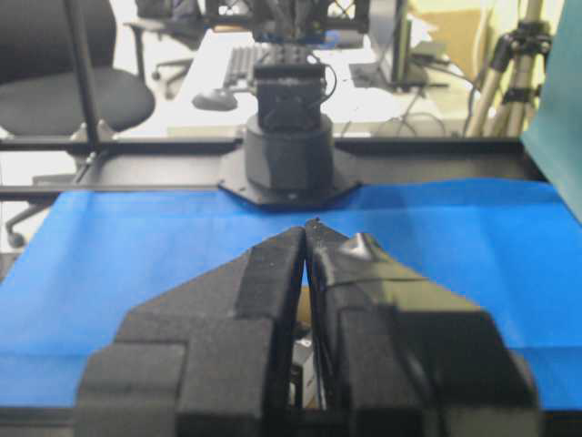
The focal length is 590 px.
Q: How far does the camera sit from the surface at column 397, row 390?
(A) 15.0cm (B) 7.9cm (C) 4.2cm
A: B
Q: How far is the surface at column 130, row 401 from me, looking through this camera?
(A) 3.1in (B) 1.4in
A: A
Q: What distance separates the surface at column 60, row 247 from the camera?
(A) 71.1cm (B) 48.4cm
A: A
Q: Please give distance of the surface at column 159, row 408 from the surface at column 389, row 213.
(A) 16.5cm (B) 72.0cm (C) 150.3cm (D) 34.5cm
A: B
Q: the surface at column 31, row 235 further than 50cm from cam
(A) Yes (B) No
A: A
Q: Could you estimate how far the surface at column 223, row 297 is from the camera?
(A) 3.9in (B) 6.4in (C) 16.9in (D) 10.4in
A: A
